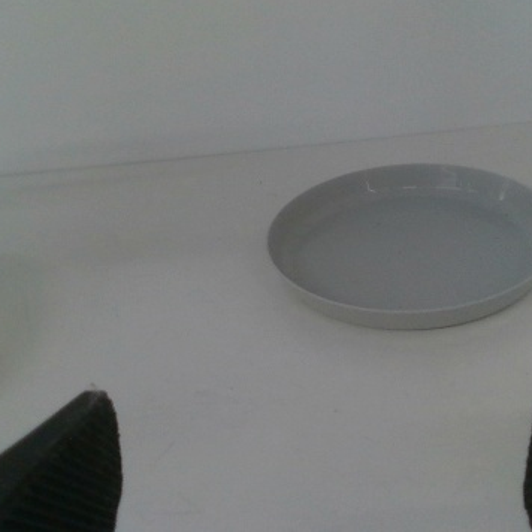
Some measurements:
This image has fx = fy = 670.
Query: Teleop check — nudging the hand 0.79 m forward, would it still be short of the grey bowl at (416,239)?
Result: No.
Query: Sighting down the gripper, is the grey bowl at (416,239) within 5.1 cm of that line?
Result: No.
